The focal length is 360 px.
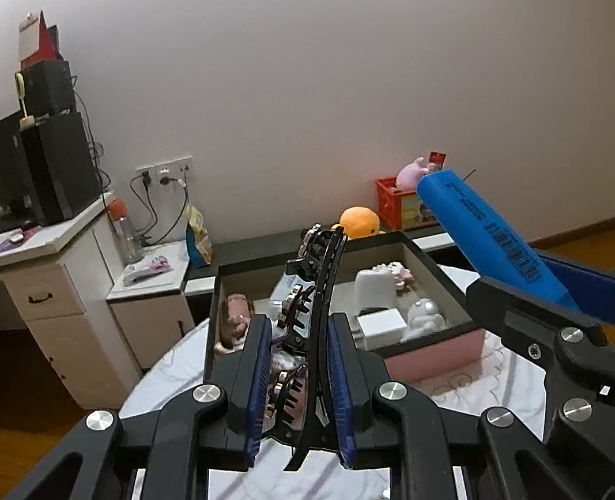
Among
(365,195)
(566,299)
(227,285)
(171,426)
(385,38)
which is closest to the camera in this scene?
(171,426)

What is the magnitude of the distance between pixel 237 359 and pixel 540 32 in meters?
2.02

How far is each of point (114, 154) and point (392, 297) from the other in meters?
1.31

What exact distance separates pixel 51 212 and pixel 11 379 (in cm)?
107.0

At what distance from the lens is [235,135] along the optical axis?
4.325 ft

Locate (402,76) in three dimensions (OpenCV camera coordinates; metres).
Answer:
(0.396, -0.708, 1.303)

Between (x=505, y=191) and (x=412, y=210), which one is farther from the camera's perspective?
(x=505, y=191)

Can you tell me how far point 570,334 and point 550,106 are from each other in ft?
6.47

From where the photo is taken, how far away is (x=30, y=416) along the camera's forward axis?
107.4 cm

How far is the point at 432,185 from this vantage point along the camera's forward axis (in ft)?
0.44

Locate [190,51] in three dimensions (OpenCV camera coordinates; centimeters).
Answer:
(-44.2, -75.4, 114.8)

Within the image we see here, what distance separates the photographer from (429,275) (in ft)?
1.44

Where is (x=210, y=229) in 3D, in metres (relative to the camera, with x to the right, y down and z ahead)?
(-0.408, -0.084, 1.462)

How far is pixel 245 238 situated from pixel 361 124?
0.68 m

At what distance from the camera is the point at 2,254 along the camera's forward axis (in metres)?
0.83

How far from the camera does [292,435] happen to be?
0.325 ft

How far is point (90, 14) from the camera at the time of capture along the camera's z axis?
3.275ft

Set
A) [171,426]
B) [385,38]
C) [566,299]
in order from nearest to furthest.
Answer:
[171,426] → [566,299] → [385,38]

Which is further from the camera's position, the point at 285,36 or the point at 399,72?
the point at 399,72

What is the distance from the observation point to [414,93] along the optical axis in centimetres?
133.9

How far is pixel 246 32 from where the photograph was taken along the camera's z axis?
115.2 centimetres

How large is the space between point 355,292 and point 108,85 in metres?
1.31
